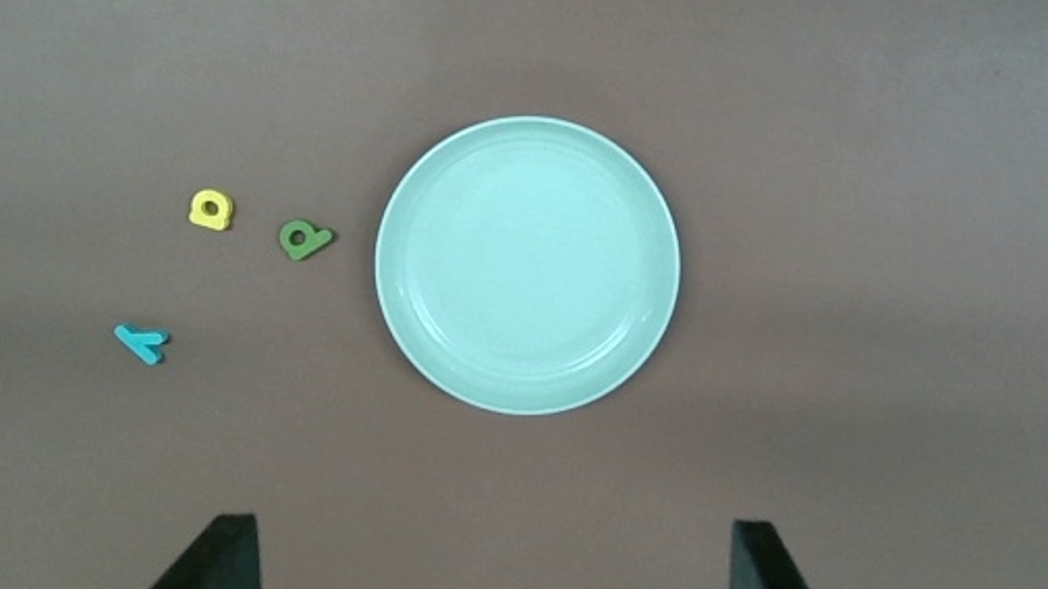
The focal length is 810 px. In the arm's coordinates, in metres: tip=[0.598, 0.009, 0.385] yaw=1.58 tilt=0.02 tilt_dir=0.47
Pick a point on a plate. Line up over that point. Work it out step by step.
Plate: at (530, 241)
Where the gripper would land: (529, 258)
Gap right in the image ≈ 0.001 m
Gap up in the image ≈ 0.012 m
Image right, in the arm's axes = (cos(yaw), sin(yaw)) = (cos(1.58), sin(1.58)) = (-0.009, 1.000)
Image up, in the arm's axes = (-sin(yaw), cos(yaw)) = (-1.000, -0.009)
Move = gap right · image right + gap up · image up = 0.001 · (-0.009, 1.000) + 0.012 · (-1.000, -0.009) = (-0.012, 0.001) m
New position = tip + move = (0.598, 0.009) + (-0.012, 0.001) = (0.586, 0.010) m
Length of the move = √((-0.012)² + 0.001²) = 0.012 m
Lined up before moving (within 0.02 m)? 0.012 < 0.02, so yes
